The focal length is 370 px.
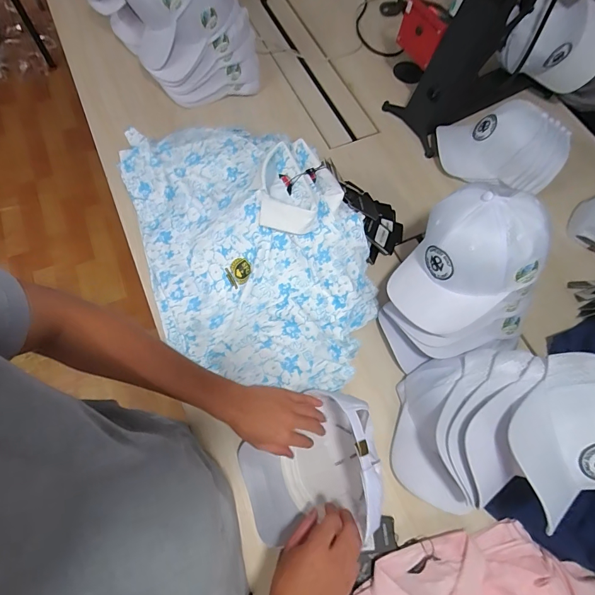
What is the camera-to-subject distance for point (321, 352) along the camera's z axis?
636 mm

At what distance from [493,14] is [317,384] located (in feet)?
2.503

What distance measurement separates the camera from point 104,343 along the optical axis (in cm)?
40.8

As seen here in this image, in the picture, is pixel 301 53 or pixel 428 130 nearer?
pixel 428 130

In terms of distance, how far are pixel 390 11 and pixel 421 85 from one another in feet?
1.354

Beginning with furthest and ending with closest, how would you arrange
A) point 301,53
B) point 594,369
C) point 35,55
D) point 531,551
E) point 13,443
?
point 35,55, point 301,53, point 531,551, point 594,369, point 13,443

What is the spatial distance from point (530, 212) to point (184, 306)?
577mm

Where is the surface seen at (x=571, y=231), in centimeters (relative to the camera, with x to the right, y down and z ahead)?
(62.3, -15.0, 84.3)

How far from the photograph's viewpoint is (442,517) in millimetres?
619

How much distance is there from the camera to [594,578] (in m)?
0.589

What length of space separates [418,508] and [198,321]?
0.495 m

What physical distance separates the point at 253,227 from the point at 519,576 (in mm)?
710

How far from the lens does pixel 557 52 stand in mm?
839

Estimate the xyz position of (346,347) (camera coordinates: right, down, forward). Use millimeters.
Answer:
(89, 91, 670)

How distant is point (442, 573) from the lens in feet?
1.853

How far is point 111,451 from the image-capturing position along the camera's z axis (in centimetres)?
32.7

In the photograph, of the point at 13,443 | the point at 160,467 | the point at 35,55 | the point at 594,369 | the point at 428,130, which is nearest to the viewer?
the point at 13,443

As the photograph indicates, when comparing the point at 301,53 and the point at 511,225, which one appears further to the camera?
the point at 301,53

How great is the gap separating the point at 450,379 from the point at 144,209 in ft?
2.113

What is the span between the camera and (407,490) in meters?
0.630

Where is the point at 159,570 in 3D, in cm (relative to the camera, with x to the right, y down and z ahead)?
(-11.0, 21.8, 29.6)

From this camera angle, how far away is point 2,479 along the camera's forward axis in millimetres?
227

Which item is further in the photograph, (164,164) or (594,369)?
(164,164)
